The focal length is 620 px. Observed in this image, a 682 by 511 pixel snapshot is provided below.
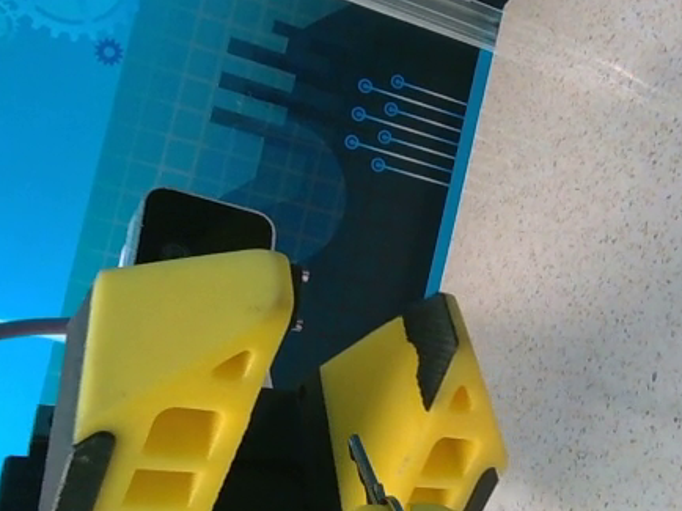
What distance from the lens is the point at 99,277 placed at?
4.42 inches

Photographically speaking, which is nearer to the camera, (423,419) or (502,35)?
(423,419)

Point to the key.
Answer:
(363,472)

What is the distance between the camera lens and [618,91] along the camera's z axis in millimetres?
435

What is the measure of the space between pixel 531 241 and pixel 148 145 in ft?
1.518

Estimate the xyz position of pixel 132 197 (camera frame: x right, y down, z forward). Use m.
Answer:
(-0.238, -0.065, 0.738)

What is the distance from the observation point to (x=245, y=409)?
3.99 inches

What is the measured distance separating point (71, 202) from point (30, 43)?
0.584 ft

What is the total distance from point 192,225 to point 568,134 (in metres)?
0.387

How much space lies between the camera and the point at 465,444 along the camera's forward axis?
125 millimetres

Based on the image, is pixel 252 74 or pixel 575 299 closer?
pixel 575 299

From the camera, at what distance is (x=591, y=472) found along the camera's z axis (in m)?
0.345

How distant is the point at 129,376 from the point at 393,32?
2.552ft

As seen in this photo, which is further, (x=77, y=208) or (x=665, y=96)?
(x=77, y=208)

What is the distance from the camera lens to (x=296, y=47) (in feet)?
2.570

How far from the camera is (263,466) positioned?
0.164m

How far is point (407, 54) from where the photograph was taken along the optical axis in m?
0.808

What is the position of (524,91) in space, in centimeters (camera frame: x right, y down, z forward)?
(18.3, -16.2, 61.5)
